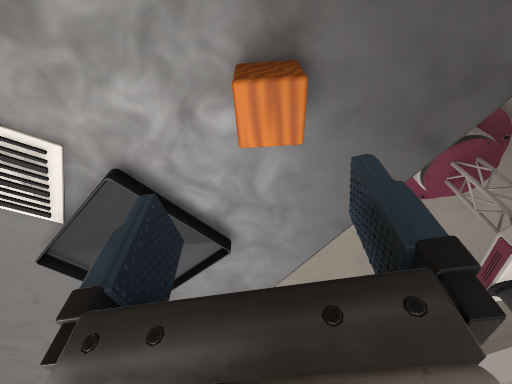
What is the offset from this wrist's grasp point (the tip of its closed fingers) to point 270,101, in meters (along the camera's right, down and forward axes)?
(0.011, -0.079, 0.072)

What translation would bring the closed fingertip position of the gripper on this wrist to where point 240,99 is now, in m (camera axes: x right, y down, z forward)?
(-0.013, -0.081, 0.071)

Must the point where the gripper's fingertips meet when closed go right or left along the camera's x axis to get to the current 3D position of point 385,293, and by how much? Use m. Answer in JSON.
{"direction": "right", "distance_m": 0.030}

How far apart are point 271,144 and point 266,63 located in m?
0.075

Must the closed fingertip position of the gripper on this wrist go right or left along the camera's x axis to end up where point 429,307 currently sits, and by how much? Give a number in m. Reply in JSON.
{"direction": "right", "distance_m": 0.037}

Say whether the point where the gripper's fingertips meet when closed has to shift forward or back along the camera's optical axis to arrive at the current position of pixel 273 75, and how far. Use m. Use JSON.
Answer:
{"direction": "forward", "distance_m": 0.067}

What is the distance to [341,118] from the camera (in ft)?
0.907

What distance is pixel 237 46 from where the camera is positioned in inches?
9.09

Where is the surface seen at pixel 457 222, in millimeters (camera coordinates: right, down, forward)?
(1313, 199, 1639)

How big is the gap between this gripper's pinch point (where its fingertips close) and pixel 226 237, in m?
0.274

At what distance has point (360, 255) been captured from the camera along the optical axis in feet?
6.050

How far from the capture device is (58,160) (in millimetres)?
298

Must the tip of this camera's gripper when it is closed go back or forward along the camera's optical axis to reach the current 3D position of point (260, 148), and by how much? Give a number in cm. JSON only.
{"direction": "forward", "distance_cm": 16.7}

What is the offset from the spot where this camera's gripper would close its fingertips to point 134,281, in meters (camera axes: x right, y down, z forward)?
(-0.047, 0.028, -0.034)

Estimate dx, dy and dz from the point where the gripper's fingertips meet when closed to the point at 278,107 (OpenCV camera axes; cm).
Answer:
(1.8, -7.6, 7.5)

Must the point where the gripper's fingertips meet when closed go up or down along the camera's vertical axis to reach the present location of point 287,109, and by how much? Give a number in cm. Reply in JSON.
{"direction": "up", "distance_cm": 7.4}

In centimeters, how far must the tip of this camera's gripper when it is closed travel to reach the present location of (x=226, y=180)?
20.1

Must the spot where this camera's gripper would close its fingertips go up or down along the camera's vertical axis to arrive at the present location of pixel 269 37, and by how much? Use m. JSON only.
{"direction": "up", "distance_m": 0.146}

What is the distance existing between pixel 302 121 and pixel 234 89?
0.205ft

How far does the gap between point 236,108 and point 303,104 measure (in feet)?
0.180
